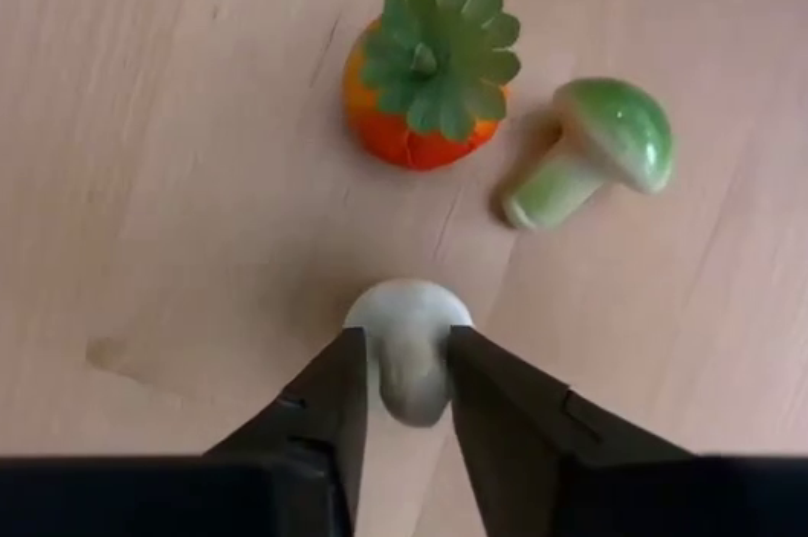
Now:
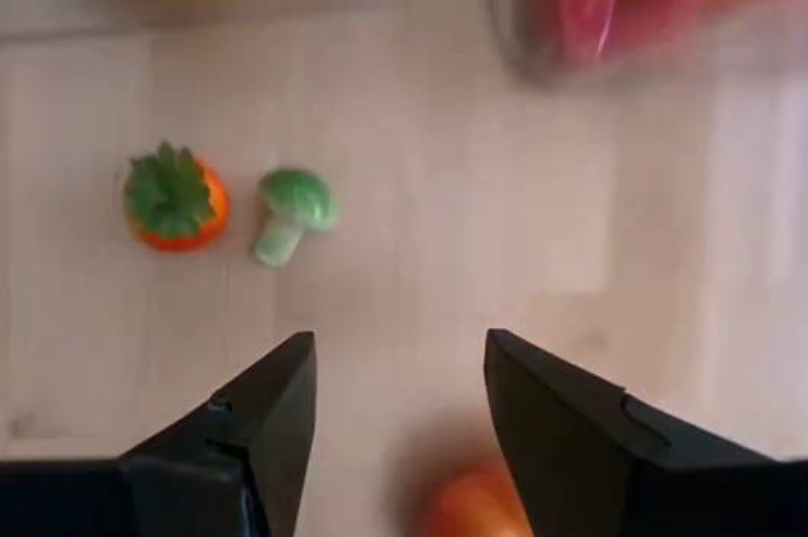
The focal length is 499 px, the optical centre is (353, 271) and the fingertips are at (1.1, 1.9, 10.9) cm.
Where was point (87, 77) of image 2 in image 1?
out of view
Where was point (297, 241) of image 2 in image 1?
[582, 199]
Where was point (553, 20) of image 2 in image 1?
out of view
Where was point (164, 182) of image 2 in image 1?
[432, 37]
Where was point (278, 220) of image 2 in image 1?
[578, 153]
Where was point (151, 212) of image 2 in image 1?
[401, 82]
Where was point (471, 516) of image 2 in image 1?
out of view
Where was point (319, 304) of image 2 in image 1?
[565, 306]
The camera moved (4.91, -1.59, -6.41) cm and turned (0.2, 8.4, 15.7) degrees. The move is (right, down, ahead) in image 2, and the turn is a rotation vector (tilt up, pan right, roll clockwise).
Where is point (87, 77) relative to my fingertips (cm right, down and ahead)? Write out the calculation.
In image 1: out of view, so can't triangulate
Depth by eye ≈ 17.8 cm
Right of the camera = (x - centre x) × depth / focal length = (87 - 353) × 17.8 / 499 = -9.5 cm
Down from the camera = (y - centre y) × depth / focal length = (77 - 271) × 17.8 / 499 = -6.9 cm
From the fingertips = (right, down, depth) - fingertips = (-9.5, -6.9, 17.8) - (1.1, 1.9, 10.9) = (-10.6, -8.8, 6.9) cm
Would closing now pinch that exact spot? no
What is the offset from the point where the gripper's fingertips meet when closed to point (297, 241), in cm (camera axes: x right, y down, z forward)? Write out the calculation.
In image 1: (582, 199)
Lens distortion: small
Corrected for the turn = (582, 199) rotated by (-0.2, -8.4, -15.7) degrees = (473, 158)
Shift in x = 473 - 297 = 176 px
Pixels from centre = 473 - 353 = 120 px
Depth = (focal length × move right - pixels from centre × move ahead) / shift = (499 × 4.91 - 120 × (-6.41)) / 176 = (2450.09 - (-769.2)) / 176 = 3219.29 / 176 = 18.3 cm
Right of the camera = (x - centre x) × depth / focal length = (297 - 353) × 18.3 / 499 = -2.1 cm
Down from the camera = (y - centre y) × depth / focal length = (241 - 271) × 18.3 / 499 = -1.1 cm
From the fingertips = (right, down, depth) - fingertips = (-2.1, -1.1, 18.3) - (1.1, 1.9, 10.9) = (-3.2, -3.0, 7.4) cm
Would closing now pinch that exact spot? no
